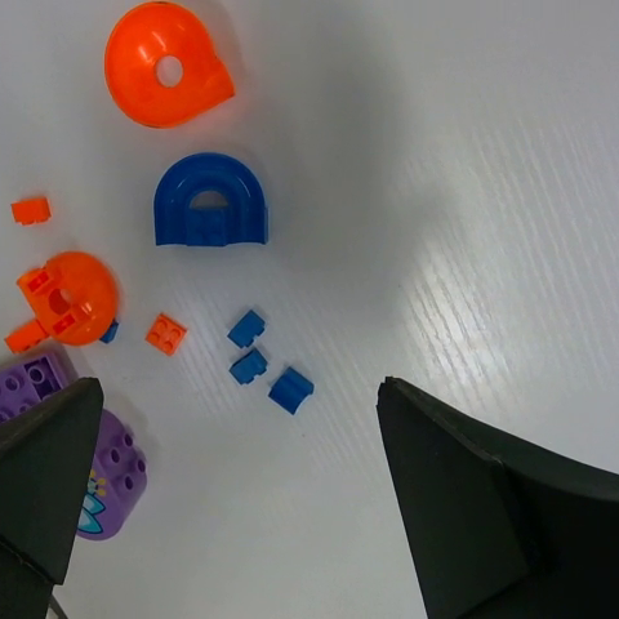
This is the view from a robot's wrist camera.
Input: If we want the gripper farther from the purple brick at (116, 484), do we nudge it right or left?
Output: right
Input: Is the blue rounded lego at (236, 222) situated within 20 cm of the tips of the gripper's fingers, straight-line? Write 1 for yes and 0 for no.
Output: 1
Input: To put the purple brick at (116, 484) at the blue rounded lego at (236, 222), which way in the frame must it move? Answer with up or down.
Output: up
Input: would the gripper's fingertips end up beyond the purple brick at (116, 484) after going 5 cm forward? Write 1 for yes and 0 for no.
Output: 1
